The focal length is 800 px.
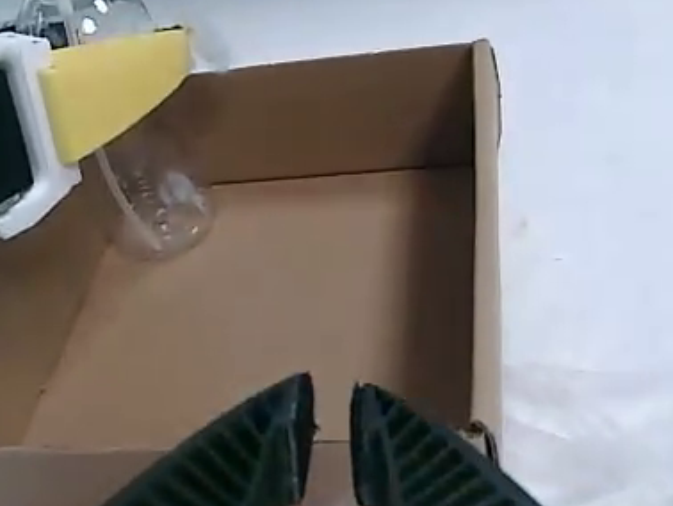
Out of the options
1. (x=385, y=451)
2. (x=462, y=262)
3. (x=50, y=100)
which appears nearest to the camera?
(x=385, y=451)

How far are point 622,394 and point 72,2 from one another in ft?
0.664

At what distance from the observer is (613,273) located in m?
0.261

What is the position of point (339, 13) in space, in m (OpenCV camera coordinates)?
(0.002, -0.120, 0.410)

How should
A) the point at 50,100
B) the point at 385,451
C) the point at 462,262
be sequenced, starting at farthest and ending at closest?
the point at 462,262, the point at 50,100, the point at 385,451

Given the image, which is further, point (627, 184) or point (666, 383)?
point (627, 184)

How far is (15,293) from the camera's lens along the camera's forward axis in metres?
0.262

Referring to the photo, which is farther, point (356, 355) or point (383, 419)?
point (356, 355)

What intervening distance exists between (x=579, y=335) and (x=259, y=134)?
0.143m

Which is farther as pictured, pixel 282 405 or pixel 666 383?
pixel 666 383

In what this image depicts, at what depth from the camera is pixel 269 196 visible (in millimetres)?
318

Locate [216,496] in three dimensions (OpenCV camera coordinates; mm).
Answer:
(-16, 32, 105)

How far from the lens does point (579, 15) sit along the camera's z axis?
14.56 inches

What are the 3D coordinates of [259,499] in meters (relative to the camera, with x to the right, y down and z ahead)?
(-0.011, 0.034, 0.109)

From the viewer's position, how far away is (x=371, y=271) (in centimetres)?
27.8

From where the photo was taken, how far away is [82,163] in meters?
0.294

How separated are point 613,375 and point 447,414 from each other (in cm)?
5.1

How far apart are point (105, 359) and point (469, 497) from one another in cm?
19.4

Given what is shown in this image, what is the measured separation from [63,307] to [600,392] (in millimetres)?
182

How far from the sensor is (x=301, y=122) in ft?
1.004

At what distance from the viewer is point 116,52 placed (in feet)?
0.756

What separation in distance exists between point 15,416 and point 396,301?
0.126 m

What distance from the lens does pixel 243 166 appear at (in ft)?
1.058
